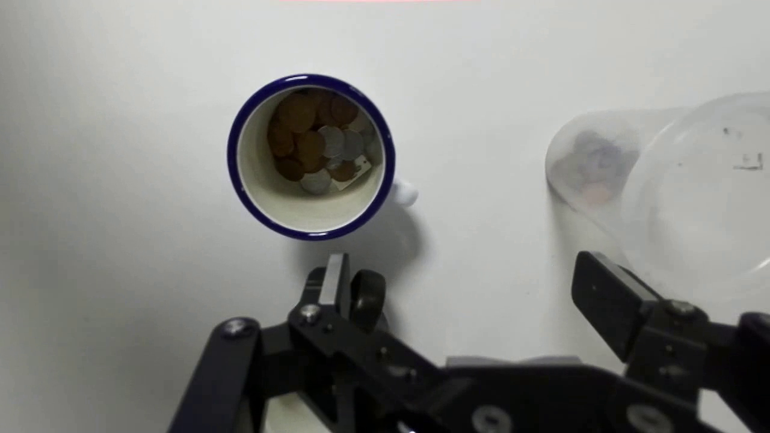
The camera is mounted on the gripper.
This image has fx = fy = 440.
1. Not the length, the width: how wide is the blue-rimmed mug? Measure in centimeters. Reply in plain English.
9.0 centimeters or so.
